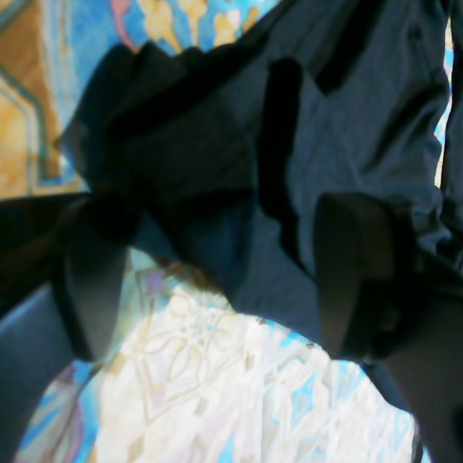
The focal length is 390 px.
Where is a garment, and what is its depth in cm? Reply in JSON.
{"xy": [340, 78], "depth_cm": 19.9}
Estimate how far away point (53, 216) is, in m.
0.101
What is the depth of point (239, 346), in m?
0.176
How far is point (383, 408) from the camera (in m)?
0.372
